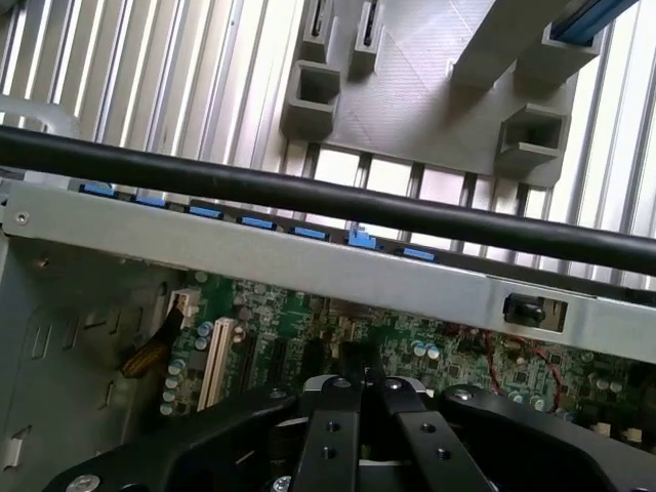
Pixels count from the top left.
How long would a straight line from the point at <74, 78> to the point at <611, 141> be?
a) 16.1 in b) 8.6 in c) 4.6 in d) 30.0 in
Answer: a) 16.1 in
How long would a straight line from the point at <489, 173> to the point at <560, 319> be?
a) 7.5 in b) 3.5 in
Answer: a) 7.5 in
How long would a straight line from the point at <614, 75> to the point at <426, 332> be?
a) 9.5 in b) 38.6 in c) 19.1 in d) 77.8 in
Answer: a) 9.5 in
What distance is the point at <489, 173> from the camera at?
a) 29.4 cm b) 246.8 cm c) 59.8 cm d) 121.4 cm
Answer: a) 29.4 cm
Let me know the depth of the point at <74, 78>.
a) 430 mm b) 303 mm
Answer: b) 303 mm
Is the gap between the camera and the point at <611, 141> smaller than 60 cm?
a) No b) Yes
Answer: b) Yes
